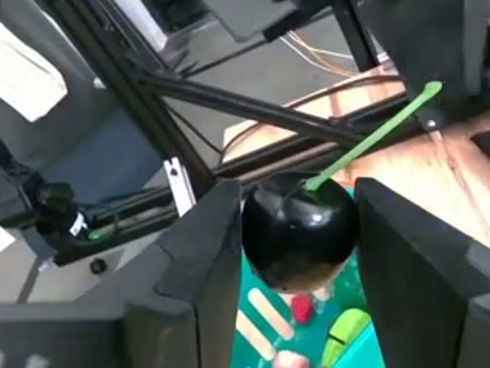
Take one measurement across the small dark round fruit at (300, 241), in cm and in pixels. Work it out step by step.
Physical size ≈ 2.4 cm
Endpoints: (300, 174), (300, 291)
Size in the image = 291 - 174 = 117 px
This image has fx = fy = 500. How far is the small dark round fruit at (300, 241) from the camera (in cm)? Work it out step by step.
Distance from the camera = focal length * physical size / size in the image = 500 * 2.4 / 117 = 10.3 cm
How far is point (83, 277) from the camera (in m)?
2.168
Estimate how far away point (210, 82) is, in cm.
303.9
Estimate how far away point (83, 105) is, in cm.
186.3
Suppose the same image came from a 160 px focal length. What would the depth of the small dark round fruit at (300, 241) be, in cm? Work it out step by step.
Distance from the camera = focal length * physical size / size in the image = 160 * 2.4 / 117 = 3.3 cm
